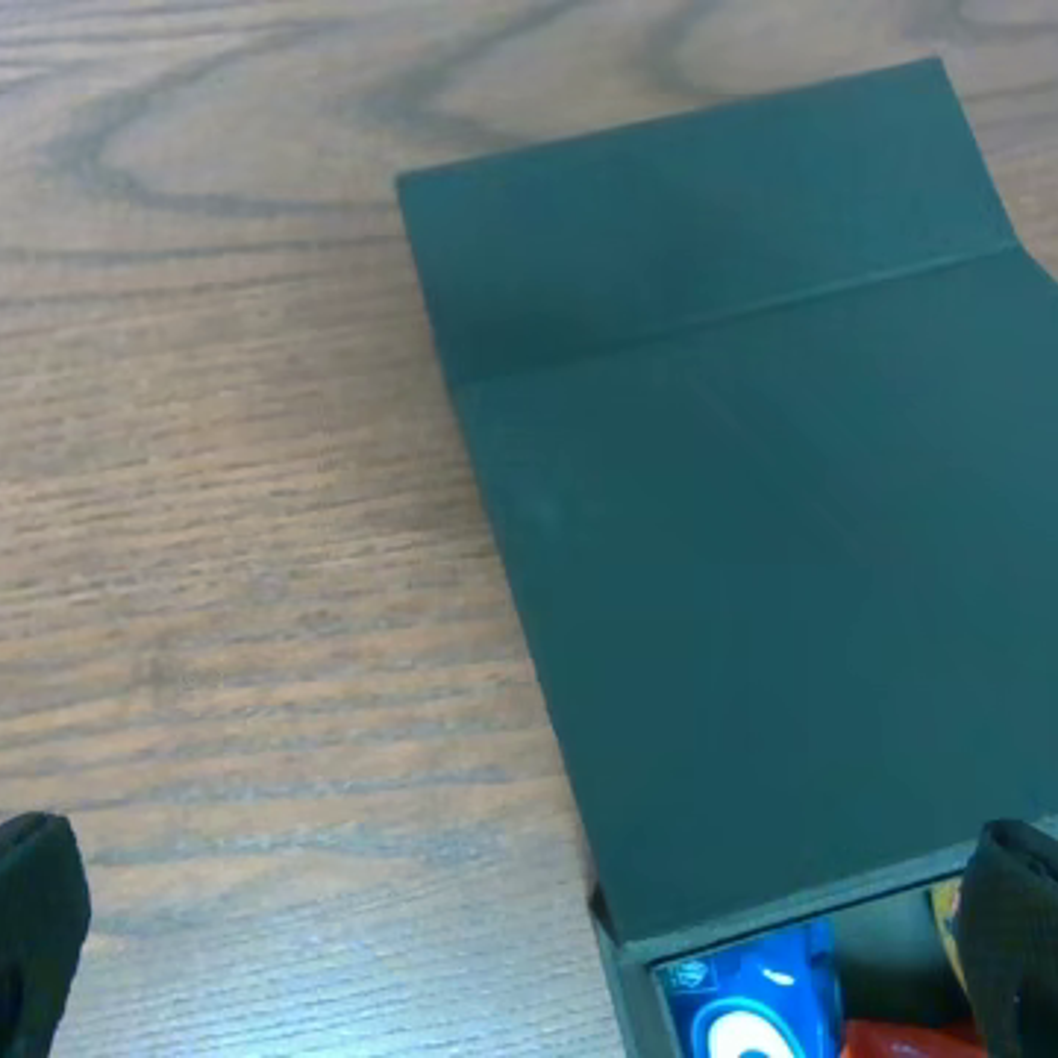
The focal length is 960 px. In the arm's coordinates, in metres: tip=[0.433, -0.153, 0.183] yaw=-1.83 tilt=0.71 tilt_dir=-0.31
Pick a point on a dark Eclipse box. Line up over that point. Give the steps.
Dark Eclipse box: pixel (927, 601)
Spot straight below the gripper: (479, 810)
Error right in the picture ≈ 0.113 m
Error up in the picture ≈ 0.055 m
Picture right, in the arm's axes = (cos(yaw), sin(yaw)) = (cos(-1.83), sin(-1.83)) = (-0.256, -0.967)
Picture up, in the arm's axes = (-sin(yaw), cos(yaw)) = (0.967, -0.256)
Move = error right × picture right + error up × picture up = 0.113 × (-0.256, -0.967) + 0.055 × (0.967, -0.256) = (0.024, -0.123) m
New position = tip + move = (0.433, -0.153) + (0.024, -0.123) = (0.457, -0.276) m
Distance to move = √(0.024² + (-0.123)²) = 0.125 m
Already lined up (within 0.02 m)? 0.125 ≥ 0.02, so no
